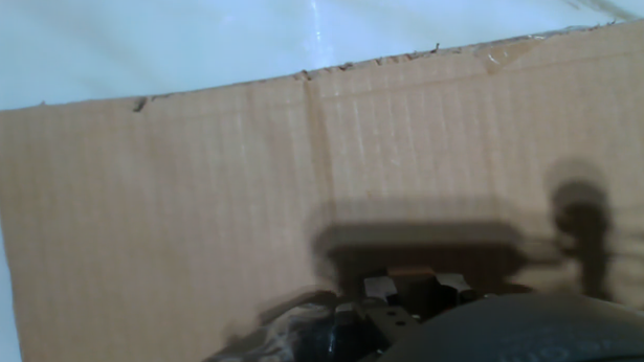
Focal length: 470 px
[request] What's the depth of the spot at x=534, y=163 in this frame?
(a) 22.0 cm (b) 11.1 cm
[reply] a
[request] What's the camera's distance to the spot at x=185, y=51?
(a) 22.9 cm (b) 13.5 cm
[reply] a
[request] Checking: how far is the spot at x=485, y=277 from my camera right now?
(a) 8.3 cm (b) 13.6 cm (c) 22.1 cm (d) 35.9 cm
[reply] c
